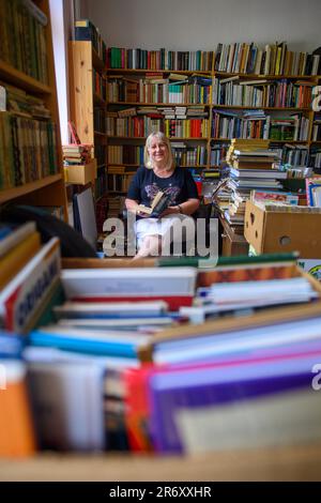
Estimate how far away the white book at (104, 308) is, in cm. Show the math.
Edges: (54, 309), (168, 308)
Real size ≈ 19.7 cm
Size in the image = √((168 - 54)² + (309 - 308)²) = 114 px
Focal length ≈ 340 px
Depth = focal length · real size / size in the image = 340 · 19.7 / 114 = 58.8 cm
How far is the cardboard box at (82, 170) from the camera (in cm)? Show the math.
Edges: (64, 172), (96, 172)
Real size ≈ 20.7 cm
Size in the image = 96 - 64 = 32 px
Depth = focal length · real size / size in the image = 340 · 20.7 / 32 = 219.9 cm
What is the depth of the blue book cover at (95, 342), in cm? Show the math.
Edges: (28, 337), (141, 346)
Real size ≈ 15.4 cm
Size in the image = √((141 - 28)² + (346 - 337)²) = 113 px
Depth = focal length · real size / size in the image = 340 · 15.4 / 113 = 46.3 cm
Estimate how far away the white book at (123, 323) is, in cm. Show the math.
Edges: (58, 324), (174, 322)
Real size ≈ 19.5 cm
Size in the image = √((174 - 58)² + (324 - 322)²) = 116 px
Depth = focal length · real size / size in the image = 340 · 19.5 / 116 = 57.2 cm
